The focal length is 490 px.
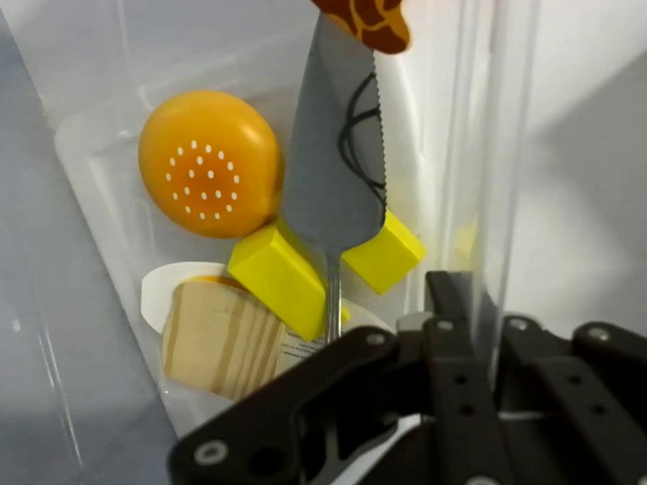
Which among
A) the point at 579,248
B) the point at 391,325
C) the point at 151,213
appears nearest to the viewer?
the point at 579,248

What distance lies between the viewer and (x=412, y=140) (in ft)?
0.749

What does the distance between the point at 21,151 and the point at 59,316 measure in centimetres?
9.6

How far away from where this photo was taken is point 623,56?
0.193 meters

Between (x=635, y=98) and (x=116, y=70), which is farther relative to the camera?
(x=116, y=70)

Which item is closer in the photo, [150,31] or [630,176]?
[630,176]

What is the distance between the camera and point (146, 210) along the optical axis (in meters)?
0.298

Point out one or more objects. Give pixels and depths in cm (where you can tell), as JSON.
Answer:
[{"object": "orange bun", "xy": [207, 168], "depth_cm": 22.9}, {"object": "cake server", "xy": [335, 148]}]

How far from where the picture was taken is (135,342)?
1.083 feet

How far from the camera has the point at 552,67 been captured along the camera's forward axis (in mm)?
203

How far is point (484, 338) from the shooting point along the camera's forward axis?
0.432 feet

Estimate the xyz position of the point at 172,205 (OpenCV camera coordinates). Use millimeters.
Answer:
(-70, -18, 240)

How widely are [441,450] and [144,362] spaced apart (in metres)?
0.294

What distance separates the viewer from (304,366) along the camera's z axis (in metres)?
0.110

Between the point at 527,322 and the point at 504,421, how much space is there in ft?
0.124

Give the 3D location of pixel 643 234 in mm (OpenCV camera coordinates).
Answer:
(141, -4, 207)

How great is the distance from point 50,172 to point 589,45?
294mm

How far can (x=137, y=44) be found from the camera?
0.273 metres
